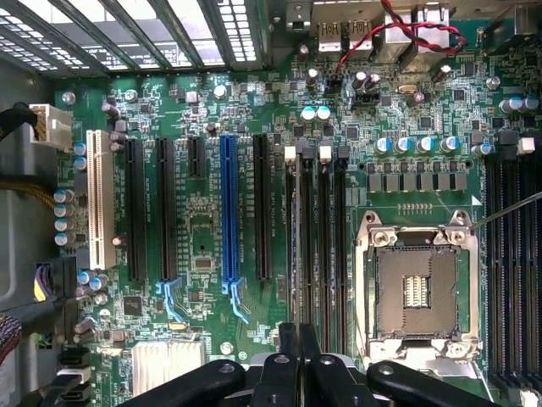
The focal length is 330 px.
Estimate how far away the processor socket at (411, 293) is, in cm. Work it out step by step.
Real span ≈ 7.8 cm
Endpoints: (354, 294), (478, 292)
Span in pixels = √((478 - 354)² + (294 - 292)²) = 124 px
Depth = focal length · real span / span in pixels = 330 · 7.8 / 124 = 20.8 cm
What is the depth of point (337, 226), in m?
0.210
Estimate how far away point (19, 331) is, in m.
0.148
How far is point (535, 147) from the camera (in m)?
0.195
